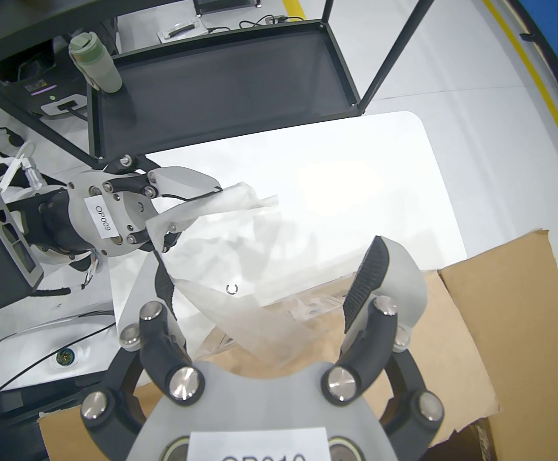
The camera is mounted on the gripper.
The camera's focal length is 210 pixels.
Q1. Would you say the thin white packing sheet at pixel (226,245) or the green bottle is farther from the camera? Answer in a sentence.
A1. The green bottle, it's more distant.

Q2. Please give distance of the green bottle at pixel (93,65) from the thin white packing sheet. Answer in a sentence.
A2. The distance is about 623 mm.

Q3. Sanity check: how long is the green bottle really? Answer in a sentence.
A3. I'd guess 154 mm.

